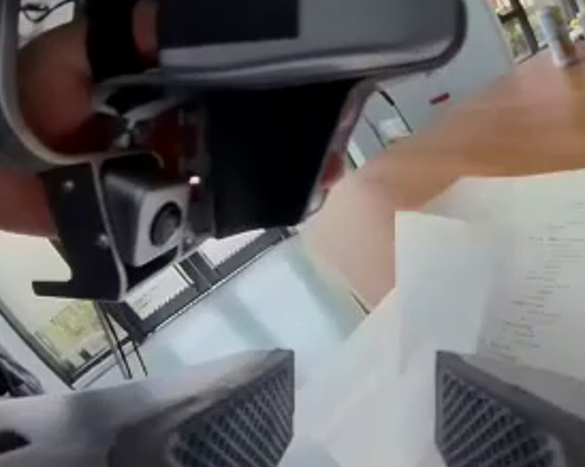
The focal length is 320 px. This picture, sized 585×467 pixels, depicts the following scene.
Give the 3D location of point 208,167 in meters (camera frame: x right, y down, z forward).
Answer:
(-0.038, -0.029, 0.144)

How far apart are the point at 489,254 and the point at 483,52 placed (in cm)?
363.4

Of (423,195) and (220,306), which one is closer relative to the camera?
(423,195)

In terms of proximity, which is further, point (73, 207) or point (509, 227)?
point (509, 227)

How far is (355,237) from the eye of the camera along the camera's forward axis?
1.430ft

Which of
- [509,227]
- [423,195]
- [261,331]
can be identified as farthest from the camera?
[261,331]

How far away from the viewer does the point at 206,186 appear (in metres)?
0.147

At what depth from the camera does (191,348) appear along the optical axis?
2.409 m

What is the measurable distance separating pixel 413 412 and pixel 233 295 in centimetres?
272.9

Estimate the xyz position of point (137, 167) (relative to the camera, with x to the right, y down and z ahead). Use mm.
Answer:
(-65, -26, 130)

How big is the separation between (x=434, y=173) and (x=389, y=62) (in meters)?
0.416

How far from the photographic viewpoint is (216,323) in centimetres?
251.8

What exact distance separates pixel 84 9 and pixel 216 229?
0.105 metres

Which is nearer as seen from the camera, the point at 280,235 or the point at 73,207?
the point at 73,207

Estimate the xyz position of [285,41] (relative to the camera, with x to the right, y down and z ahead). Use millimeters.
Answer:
(-4, -55, 84)

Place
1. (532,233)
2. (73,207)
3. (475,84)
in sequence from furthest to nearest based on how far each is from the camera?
(475,84) > (532,233) > (73,207)

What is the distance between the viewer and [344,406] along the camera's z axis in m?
0.170

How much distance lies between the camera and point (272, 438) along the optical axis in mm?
82

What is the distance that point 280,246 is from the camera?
3.060m

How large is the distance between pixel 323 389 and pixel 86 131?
185 mm

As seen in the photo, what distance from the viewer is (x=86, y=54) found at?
0.107 meters

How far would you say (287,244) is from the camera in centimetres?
301.9

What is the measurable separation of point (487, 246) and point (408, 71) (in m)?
0.167
